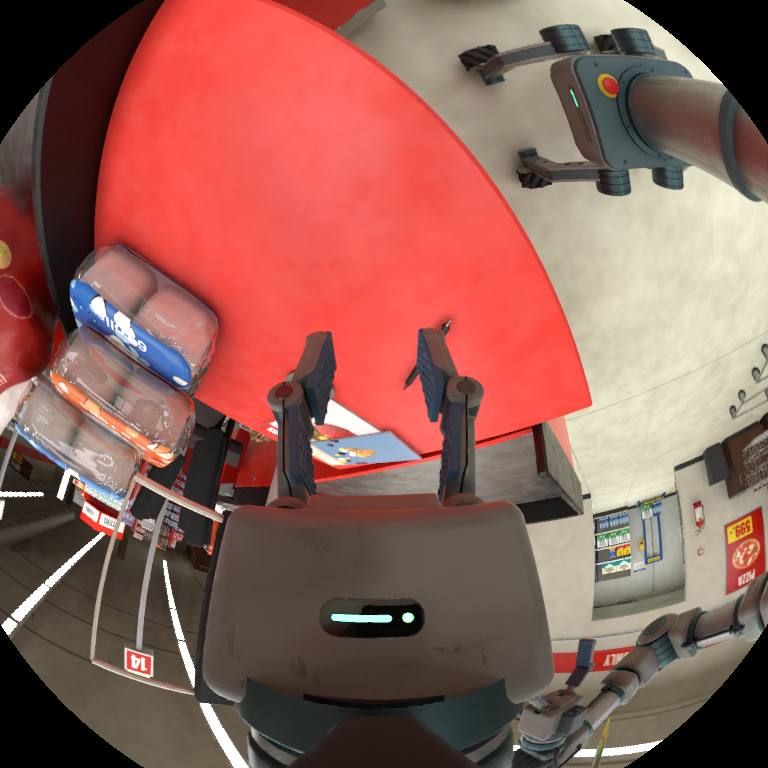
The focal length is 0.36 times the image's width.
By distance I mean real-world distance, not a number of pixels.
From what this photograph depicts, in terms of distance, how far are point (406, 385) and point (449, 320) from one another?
4.89 inches

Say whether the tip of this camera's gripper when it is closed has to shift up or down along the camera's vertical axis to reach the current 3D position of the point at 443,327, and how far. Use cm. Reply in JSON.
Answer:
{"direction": "up", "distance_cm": 4.8}

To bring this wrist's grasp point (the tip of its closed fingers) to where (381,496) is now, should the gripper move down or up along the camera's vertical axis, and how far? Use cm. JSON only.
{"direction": "down", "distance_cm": 3.7}

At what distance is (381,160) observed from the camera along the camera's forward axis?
153mm

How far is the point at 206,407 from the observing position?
871mm

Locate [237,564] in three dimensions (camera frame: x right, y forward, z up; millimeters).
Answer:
(-30, 42, -38)

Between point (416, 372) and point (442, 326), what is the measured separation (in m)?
0.08

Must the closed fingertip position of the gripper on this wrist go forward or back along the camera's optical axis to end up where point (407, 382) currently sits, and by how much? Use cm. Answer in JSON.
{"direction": "forward", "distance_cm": 22.4}

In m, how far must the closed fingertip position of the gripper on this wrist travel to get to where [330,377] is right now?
0.02

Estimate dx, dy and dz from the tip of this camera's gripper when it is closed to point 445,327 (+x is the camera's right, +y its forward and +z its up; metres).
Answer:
(0.068, 0.137, 0.048)

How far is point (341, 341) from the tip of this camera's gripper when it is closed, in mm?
198

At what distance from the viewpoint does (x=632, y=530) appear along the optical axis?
4417 mm

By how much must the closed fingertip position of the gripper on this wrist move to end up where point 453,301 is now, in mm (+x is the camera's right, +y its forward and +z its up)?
(72, 118, 71)

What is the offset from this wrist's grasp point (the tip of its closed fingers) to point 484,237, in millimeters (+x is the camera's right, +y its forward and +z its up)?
(88, 58, 111)

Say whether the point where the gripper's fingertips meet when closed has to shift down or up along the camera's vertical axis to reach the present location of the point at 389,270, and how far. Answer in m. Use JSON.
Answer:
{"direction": "up", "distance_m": 0.094}

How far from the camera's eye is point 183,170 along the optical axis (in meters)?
0.15

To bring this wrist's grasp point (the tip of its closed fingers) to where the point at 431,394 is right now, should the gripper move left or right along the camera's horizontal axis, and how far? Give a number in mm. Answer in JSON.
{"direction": "right", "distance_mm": 24}

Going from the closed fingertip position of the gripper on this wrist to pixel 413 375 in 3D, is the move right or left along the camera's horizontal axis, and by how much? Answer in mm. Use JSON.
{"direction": "right", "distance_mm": 42}

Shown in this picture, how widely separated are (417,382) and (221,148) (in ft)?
1.16

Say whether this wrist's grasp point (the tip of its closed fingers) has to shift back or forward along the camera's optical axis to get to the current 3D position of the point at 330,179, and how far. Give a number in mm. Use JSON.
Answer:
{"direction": "forward", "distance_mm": 33}
